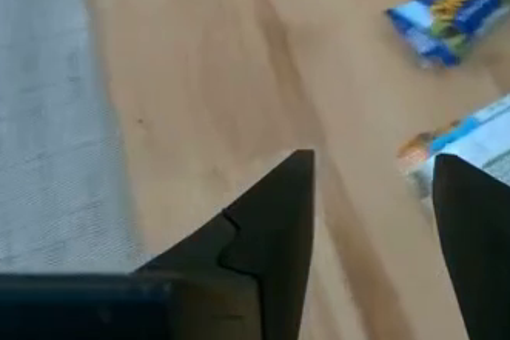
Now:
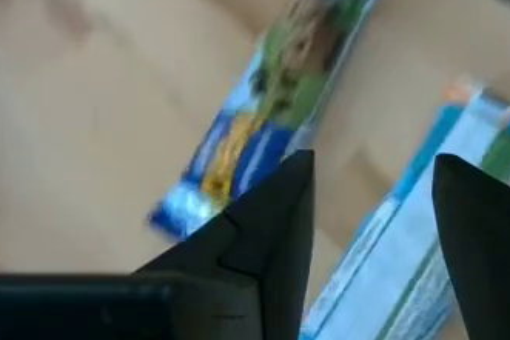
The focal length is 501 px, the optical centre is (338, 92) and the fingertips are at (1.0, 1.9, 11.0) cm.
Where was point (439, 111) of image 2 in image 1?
out of view
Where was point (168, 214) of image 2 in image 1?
[399, 16]
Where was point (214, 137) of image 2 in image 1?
out of view
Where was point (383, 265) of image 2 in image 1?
out of view
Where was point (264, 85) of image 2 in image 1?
out of view
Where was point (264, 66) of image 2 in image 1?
out of view
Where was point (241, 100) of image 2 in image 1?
out of view
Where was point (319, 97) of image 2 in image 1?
out of view
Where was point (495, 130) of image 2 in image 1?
out of view
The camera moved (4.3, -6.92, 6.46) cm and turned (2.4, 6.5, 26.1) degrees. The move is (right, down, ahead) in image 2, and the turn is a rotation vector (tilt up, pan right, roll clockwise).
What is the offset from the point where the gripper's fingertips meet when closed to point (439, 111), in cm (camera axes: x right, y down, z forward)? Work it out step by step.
In image 1: out of view, so can't triangulate
Depth by eye ≈ 19.7 cm
Right of the camera = (x - centre x) * depth / focal length = (439 - 338) * 19.7 / 501 = 4.0 cm
Down from the camera = (y - centre y) * depth / focal length = (111 - 92) * 19.7 / 501 = 0.7 cm
From the fingertips = (right, down, depth) - fingertips = (4.0, 0.7, 19.7) - (1.0, 1.9, 11.0) = (3.0, -1.2, 8.7) cm
Would closing now pinch that exact spot? no
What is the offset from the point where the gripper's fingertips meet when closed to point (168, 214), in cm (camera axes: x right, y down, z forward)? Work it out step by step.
In image 1: (399, 16)
Lens distortion: small
Corrected for the turn = (399, 16) rotated by (-2.4, -6.5, -26.1) degrees = (309, 31)
Disparity in y = 31 - 214 = -183 px
Pixels from centre = 31 - 92 = -61 px
Depth = (focal length * move down - pixels from centre * move ahead) / disparity = (501 * (-6.92) - (-61) * 6.46) / (-183) = (-3466.92 - (-394.06)) / (-183) = -3072.86 / (-183) = 16.8 cm
Right of the camera = (x - centre x) * depth / focal length = (168 - 338) * 16.8 / 501 = -5.7 cm
Down from the camera = (y - centre y) * depth / focal length = (214 - 92) * 16.8 / 501 = 4.1 cm
From the fingertips = (right, down, depth) - fingertips = (-5.7, 4.1, 16.8) - (1.0, 1.9, 11.0) = (-6.7, 2.2, 5.8) cm
Would closing now pinch that exact spot? no
